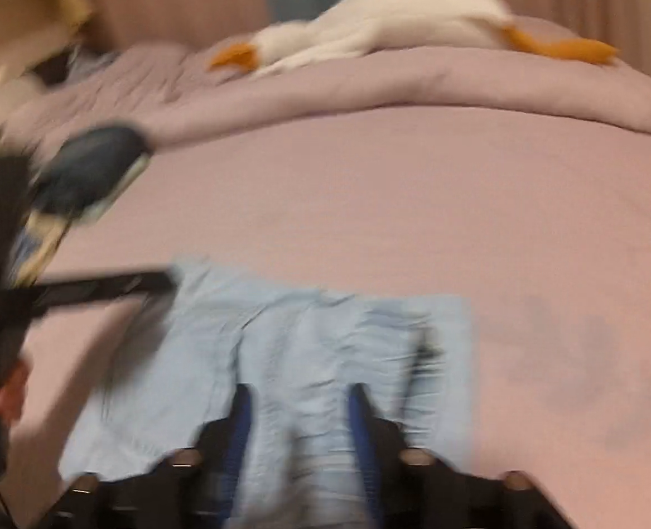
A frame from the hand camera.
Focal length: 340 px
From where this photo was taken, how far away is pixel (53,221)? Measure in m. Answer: 0.463 m
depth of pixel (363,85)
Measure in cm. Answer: 46.4 cm
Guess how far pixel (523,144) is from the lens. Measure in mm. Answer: 336 mm
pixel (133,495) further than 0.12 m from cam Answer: no
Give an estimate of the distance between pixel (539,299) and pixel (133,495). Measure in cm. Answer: 22.7 cm
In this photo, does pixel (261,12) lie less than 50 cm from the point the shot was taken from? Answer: no
